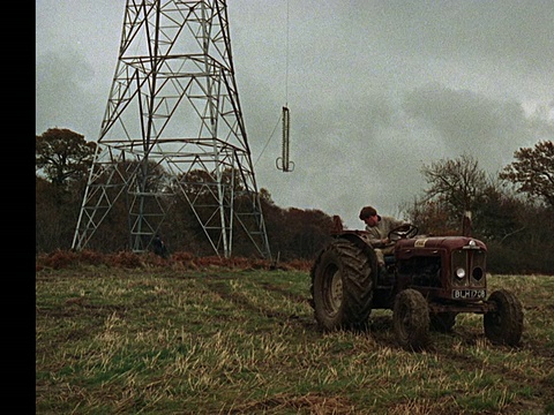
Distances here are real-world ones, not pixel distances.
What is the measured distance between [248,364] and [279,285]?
10649 mm

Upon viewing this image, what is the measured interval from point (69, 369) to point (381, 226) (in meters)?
4.58

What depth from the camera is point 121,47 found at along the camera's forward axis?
2783 centimetres

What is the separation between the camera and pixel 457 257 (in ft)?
24.3

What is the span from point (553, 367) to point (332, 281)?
143 inches

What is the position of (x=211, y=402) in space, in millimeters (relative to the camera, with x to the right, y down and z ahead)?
(-510, 1534, 4928)

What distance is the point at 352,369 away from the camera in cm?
595

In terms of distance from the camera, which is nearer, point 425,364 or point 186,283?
point 425,364

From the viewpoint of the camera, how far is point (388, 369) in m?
5.91

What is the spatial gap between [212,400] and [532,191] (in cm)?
3232

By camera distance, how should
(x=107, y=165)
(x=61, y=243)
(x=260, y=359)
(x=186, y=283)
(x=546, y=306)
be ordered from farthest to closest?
(x=61, y=243) → (x=107, y=165) → (x=186, y=283) → (x=546, y=306) → (x=260, y=359)

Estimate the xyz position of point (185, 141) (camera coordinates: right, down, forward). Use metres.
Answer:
(-3.83, -2.77, 26.34)

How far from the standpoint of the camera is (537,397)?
16.9 feet

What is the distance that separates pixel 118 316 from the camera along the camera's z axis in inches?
396

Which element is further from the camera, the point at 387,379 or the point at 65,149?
the point at 65,149

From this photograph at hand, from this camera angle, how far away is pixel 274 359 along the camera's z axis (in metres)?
6.61

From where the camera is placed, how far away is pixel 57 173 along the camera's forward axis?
121 ft

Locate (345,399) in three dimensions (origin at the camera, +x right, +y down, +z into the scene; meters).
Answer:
(0.54, 1.51, 4.89)

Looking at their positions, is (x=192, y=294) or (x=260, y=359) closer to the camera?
(x=260, y=359)

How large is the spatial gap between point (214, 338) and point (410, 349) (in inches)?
93.9

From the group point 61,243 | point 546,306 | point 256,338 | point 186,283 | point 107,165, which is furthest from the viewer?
point 61,243

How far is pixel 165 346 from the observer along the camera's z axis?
23.6 feet

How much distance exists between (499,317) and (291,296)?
22.3 feet
